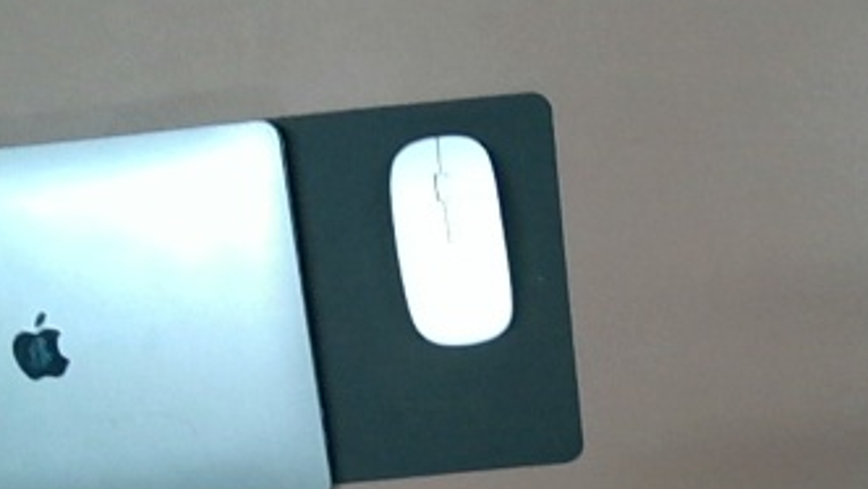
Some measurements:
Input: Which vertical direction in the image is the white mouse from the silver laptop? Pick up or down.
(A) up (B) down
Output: (A)
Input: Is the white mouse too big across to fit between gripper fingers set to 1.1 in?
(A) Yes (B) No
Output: (A)
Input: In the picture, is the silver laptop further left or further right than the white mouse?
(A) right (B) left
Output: (B)
